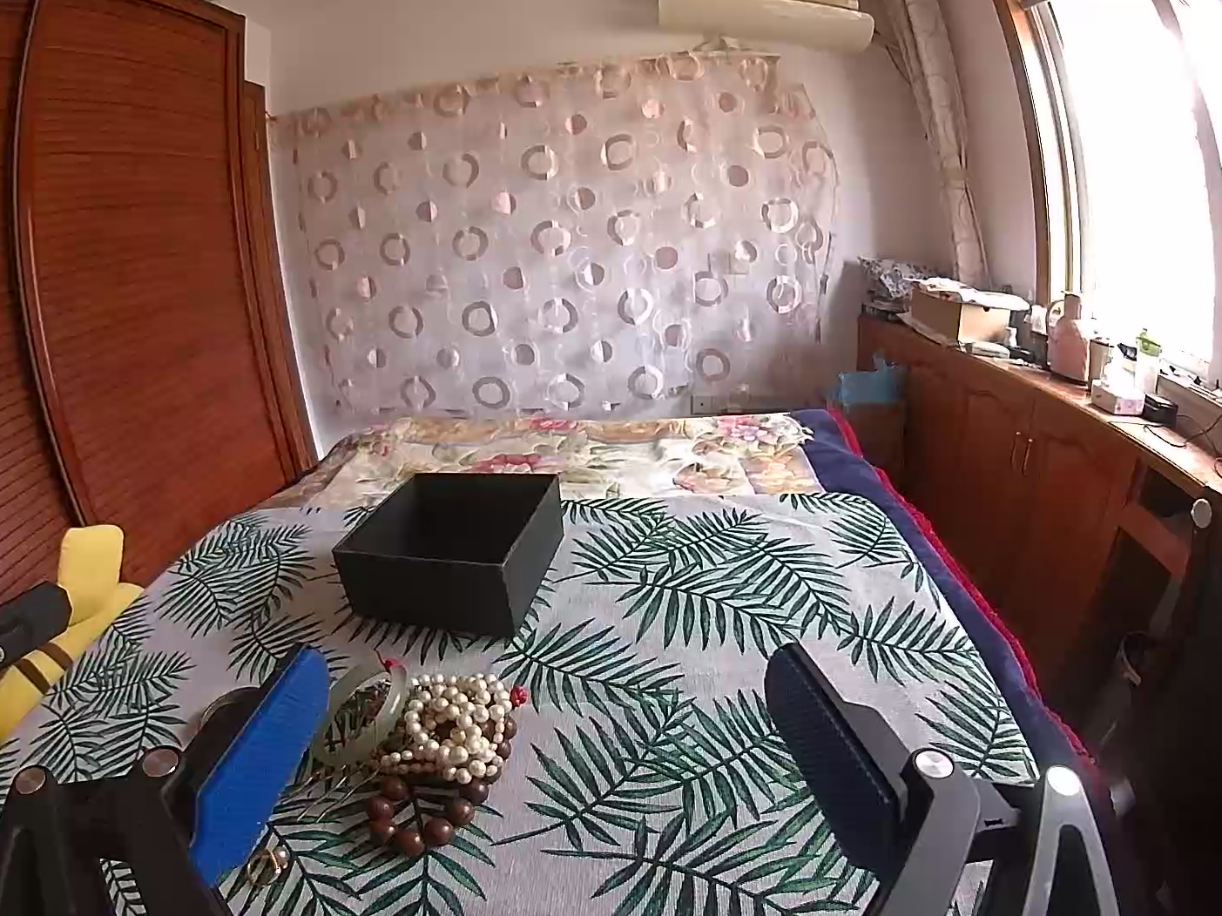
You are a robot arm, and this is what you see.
If the yellow plush slid sideways at a constant speed, which way, right or left, would get it out of the photo sooner?
(a) left (b) right
(a)

Splitting the image down the middle, would the left piece hold less or more of the yellow plush than the right piece?
(a) more (b) less
(a)

